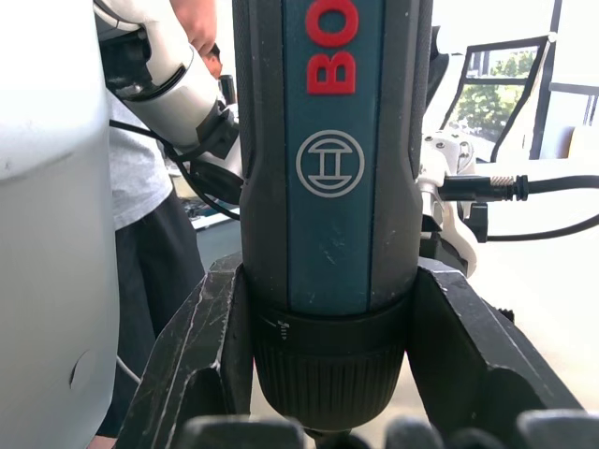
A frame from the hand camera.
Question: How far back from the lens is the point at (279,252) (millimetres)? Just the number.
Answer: 70

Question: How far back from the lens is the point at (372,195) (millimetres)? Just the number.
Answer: 65

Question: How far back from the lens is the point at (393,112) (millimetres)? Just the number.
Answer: 63

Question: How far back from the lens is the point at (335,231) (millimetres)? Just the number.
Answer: 67

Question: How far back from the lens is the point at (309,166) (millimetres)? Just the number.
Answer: 64

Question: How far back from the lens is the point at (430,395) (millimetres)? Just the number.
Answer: 74

